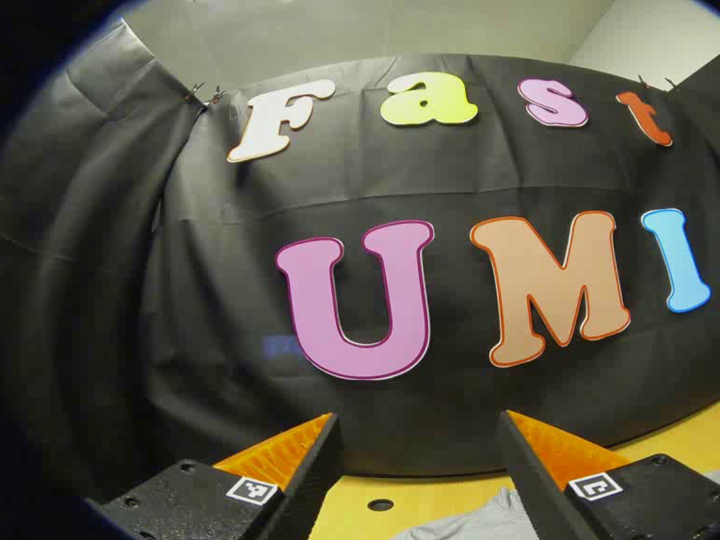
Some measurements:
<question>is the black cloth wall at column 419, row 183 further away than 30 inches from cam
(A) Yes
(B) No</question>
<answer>(B)</answer>
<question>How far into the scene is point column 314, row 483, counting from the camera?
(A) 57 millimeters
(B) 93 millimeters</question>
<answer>(B)</answer>
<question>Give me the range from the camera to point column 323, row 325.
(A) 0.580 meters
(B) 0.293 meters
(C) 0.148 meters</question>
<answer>(A)</answer>
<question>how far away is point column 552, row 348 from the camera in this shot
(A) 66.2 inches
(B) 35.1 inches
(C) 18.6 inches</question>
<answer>(C)</answer>
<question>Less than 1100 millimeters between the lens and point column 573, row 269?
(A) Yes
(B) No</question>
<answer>(A)</answer>
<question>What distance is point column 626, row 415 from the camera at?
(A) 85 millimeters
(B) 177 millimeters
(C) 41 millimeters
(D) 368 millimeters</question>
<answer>(D)</answer>
